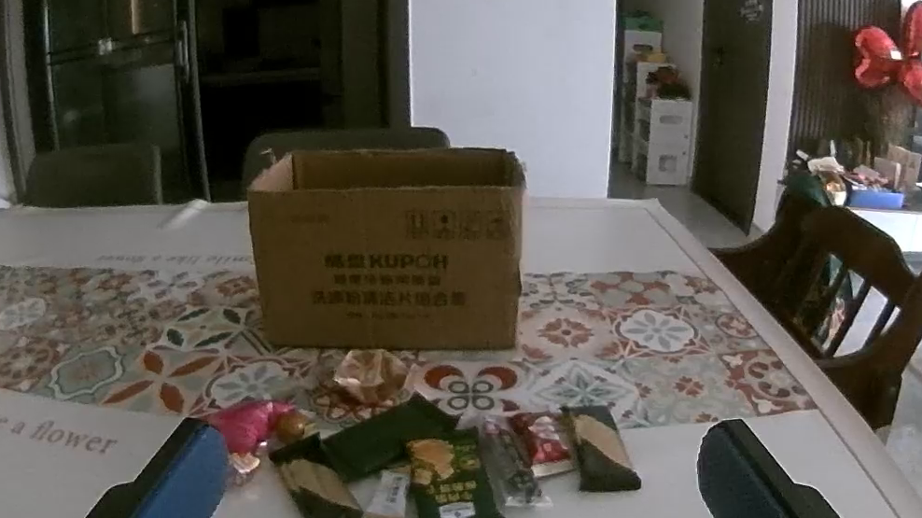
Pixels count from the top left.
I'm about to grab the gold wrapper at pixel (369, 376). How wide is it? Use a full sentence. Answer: A gripper closing on the gold wrapper at pixel (369, 376) needs an opening of about 5.0 cm.
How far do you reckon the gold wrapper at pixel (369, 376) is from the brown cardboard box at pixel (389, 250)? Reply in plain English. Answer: Straight-line distance, the gold wrapper at pixel (369, 376) to the brown cardboard box at pixel (389, 250): 10.4 cm.
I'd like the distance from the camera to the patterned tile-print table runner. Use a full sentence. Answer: The patterned tile-print table runner lies at roughly 50.7 cm from the camera.
